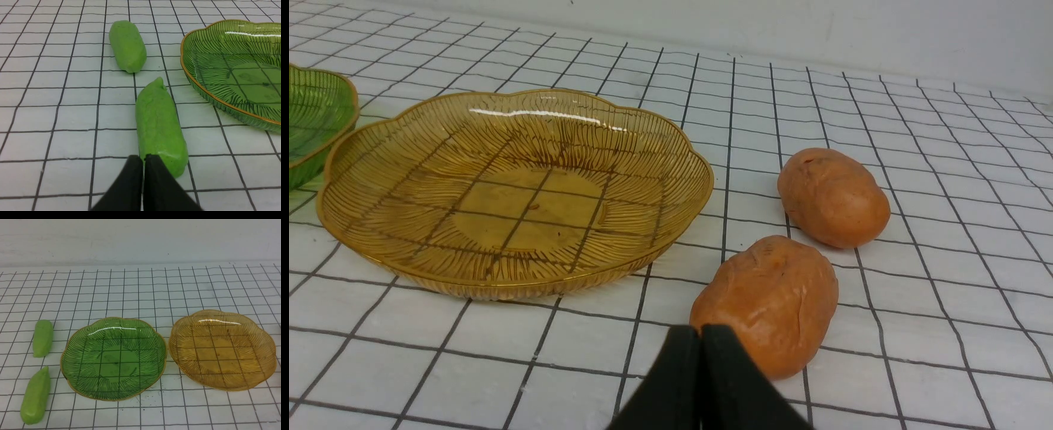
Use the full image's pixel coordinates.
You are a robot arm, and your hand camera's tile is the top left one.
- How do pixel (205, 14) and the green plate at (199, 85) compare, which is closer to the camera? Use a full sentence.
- Between pixel (205, 14) and the green plate at (199, 85), the lens is nearest to the green plate at (199, 85).
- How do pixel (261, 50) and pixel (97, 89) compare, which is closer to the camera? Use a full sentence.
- Between pixel (261, 50) and pixel (97, 89), the lens is nearest to pixel (97, 89).
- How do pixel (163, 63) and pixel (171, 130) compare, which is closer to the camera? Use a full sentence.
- Between pixel (163, 63) and pixel (171, 130), the lens is nearest to pixel (171, 130).
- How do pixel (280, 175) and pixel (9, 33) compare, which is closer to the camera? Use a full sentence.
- Between pixel (280, 175) and pixel (9, 33), the lens is nearest to pixel (280, 175).
